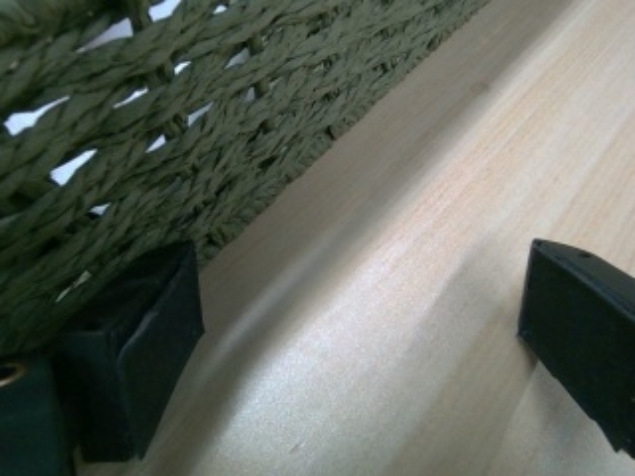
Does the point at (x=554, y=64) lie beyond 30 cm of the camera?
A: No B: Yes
A
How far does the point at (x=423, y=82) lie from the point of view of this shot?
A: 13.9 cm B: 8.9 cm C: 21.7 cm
A
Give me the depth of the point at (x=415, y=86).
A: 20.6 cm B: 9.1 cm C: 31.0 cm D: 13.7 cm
D
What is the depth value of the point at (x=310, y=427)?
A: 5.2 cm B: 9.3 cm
B
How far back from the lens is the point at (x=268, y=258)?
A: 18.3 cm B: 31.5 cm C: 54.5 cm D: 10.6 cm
D
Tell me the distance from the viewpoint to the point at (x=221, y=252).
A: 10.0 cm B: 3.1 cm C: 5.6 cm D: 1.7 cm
A
